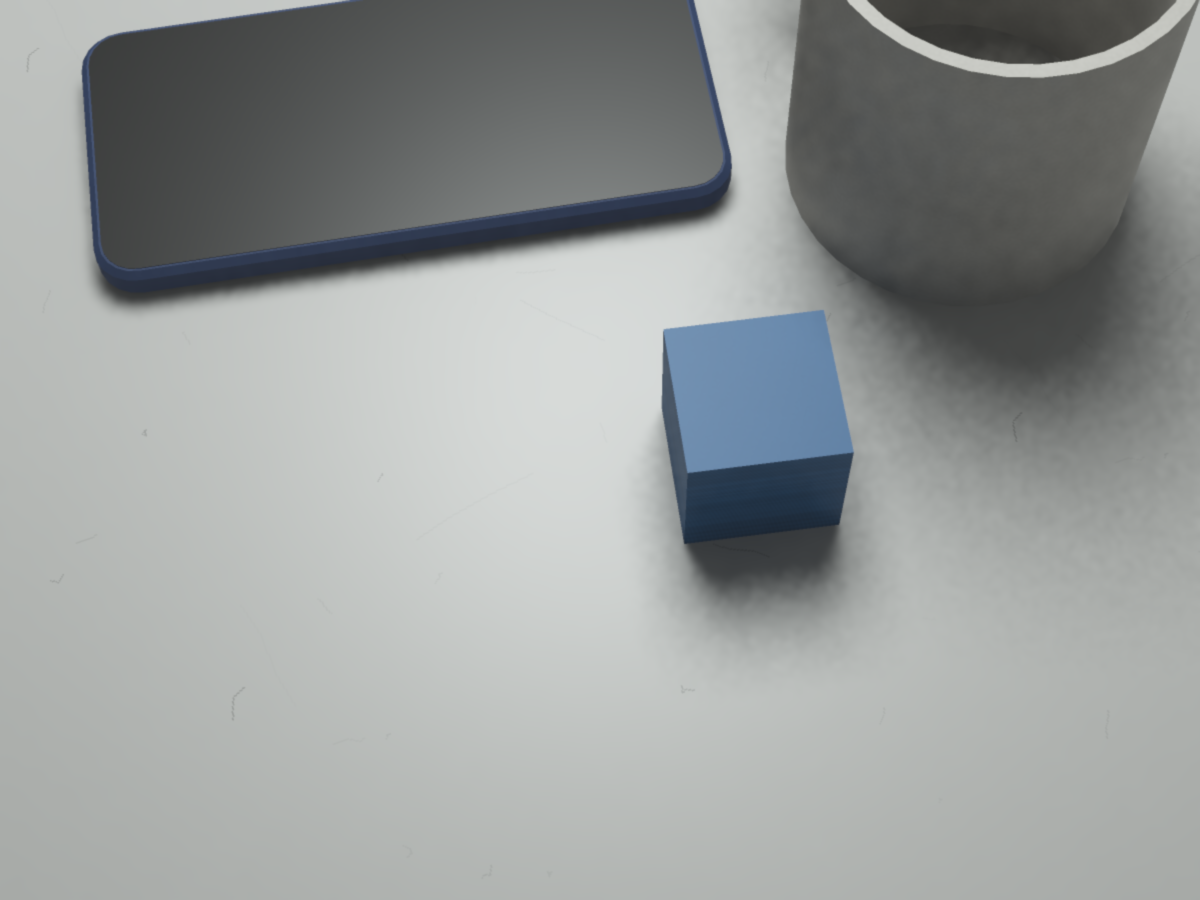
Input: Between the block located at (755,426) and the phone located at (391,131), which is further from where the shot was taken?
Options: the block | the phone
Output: the phone
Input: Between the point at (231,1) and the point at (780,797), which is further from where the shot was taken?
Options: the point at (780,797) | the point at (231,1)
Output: the point at (231,1)
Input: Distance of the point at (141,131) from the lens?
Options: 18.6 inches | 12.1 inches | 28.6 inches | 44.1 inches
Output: 18.6 inches
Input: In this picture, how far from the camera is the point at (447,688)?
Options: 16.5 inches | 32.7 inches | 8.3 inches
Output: 16.5 inches
